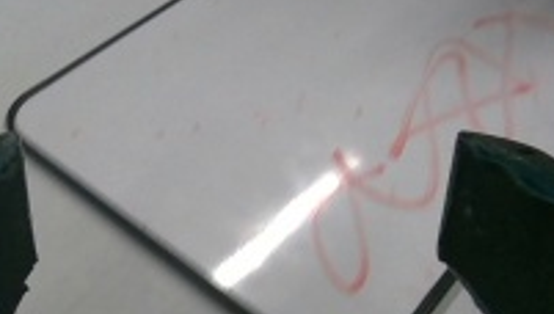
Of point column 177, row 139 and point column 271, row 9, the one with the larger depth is point column 271, row 9.
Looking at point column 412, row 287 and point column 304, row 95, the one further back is point column 304, row 95.
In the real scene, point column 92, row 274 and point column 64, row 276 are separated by 0.8 centimeters, point to point.
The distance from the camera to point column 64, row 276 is 17.1 centimeters.
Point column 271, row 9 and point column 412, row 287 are 14.1 centimeters apart.
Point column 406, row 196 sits 19.4 centimeters from the camera.
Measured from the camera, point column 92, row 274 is 17.2 centimeters away.
